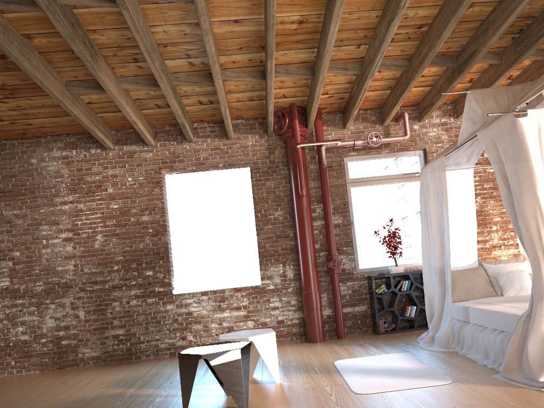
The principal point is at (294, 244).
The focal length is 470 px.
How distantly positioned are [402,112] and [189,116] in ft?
10.1

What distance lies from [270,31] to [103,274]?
4.28m

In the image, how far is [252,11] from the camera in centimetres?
440

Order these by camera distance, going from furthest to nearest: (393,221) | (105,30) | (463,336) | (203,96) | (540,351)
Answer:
(393,221), (203,96), (463,336), (105,30), (540,351)

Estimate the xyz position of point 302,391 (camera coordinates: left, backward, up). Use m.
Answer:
(-0.07, -4.07, -1.28)

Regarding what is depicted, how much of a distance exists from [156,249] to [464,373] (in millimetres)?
4573

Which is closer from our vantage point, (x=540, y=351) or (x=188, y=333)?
(x=540, y=351)

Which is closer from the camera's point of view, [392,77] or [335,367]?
[335,367]

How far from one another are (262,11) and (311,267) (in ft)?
11.2

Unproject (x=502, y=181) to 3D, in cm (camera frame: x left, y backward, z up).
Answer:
(-176, -398, 54)

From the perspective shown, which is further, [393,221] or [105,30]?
[393,221]

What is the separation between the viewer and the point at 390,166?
722cm

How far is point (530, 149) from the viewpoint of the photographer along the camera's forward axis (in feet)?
11.6

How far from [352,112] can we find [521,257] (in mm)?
2914

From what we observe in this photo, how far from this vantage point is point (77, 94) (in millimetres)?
5636

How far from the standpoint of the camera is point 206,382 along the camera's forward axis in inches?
191

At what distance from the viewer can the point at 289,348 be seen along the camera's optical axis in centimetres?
638

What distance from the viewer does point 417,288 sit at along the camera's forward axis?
7013 mm

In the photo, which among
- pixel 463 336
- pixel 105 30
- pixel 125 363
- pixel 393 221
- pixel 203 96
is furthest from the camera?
pixel 393 221

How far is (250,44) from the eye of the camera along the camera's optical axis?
196 inches

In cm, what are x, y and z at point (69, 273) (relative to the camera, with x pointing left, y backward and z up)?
(325, -674, -41)

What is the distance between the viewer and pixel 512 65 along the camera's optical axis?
559 centimetres

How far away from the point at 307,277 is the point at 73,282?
337 cm
